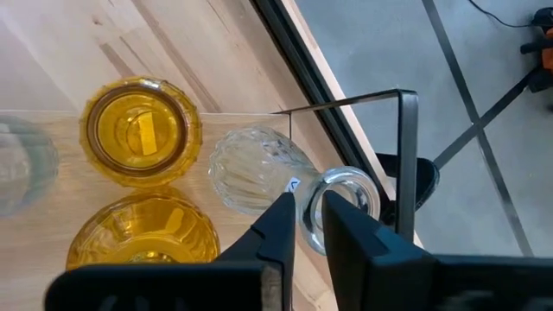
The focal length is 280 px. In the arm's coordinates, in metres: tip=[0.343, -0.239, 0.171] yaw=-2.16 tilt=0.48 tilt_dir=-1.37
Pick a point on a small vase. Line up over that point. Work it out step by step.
Small vase: at (262, 168)
Where the gripper would land: (305, 202)
Gap right in the image ≈ -0.007 m
Gap up in the image ≈ 0.011 m
Image right, in the arm's axes = (cos(yaw), sin(yaw)) = (cos(-2.16), sin(-2.16)) = (-0.556, -0.831)
Image up, in the arm's axes = (-sin(yaw), cos(yaw)) = (0.831, -0.556)
Move = gap right × image right + gap up × image up = -0.007 × (-0.556, -0.831) + 0.011 × (0.831, -0.556) = (0.013, 0.000) m
Target = tip + move = (0.343, -0.239) + (0.013, 0.000) = (0.356, -0.239) m
Length of the move = √(0.013² + 0.000²) = 0.013 m
Lined up already (within 0.02 m)? 0.013 < 0.02, so yes
